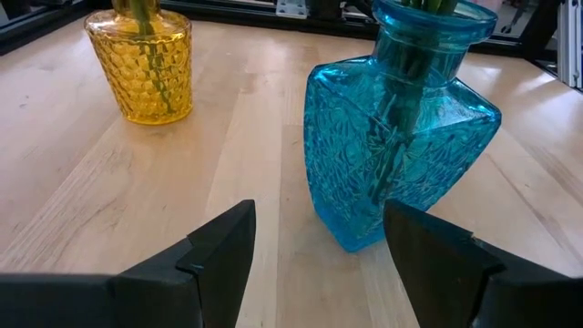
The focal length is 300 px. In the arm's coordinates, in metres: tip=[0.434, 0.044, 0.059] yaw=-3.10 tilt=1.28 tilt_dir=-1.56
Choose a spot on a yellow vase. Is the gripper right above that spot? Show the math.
Yellow vase: at (141, 63)
Where the gripper would land: (301, 307)
Gap right in the image ~ -0.125 m
Gap up in the image ~ 0.145 m
Image right, in the arm's axes = (cos(yaw), sin(yaw)) = (cos(-3.10), sin(-3.10)) = (-0.999, -0.042)
Image up, in the arm's axes = (-sin(yaw), cos(yaw)) = (0.042, -0.999)
Move = gap right * image right + gap up * image up = -0.125 * (-0.999, -0.042) + 0.145 * (0.042, -0.999) = (0.131, -0.140) m
Goal = tip + move = (0.434, 0.044) + (0.131, -0.140) = (0.565, -0.096) m
Distance to move = sqrt(0.131**2 + (-0.140)**2) = 0.192 m
Lined up (within 0.02 m)? 0.192 >= 0.02, so no
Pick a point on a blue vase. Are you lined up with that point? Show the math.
Blue vase: at (392, 137)
Where the gripper would land: (301, 307)
Gap right in the image ~ 0.023 m
Gap up in the image ~ 0.015 m
Image right, in the arm's axes = (cos(yaw), sin(yaw)) = (cos(-3.10), sin(-3.10)) = (-0.999, -0.042)
Image up, in the arm's axes = (-sin(yaw), cos(yaw)) = (0.042, -0.999)
Move = gap right * image right + gap up * image up = 0.023 * (-0.999, -0.042) + 0.015 * (0.042, -0.999) = (-0.022, -0.016) m
Goal = tip + move = (0.434, 0.044) + (-0.022, -0.016) = (0.412, 0.028) m
Distance to move = sqrt((-0.022)**2 + (-0.016)**2) = 0.027 m
Lined up (within 0.02 m)? 0.027 >= 0.02, so no
